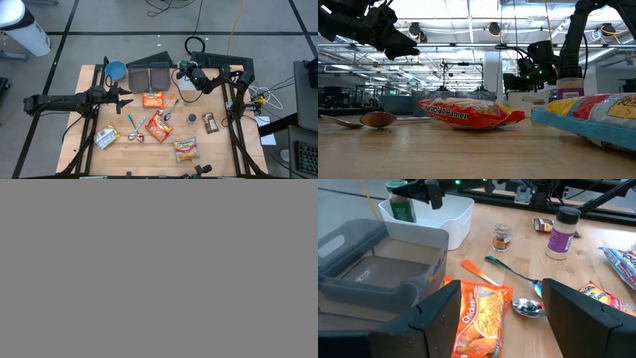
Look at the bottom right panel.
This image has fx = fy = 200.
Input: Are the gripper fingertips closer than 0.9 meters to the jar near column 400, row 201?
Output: yes
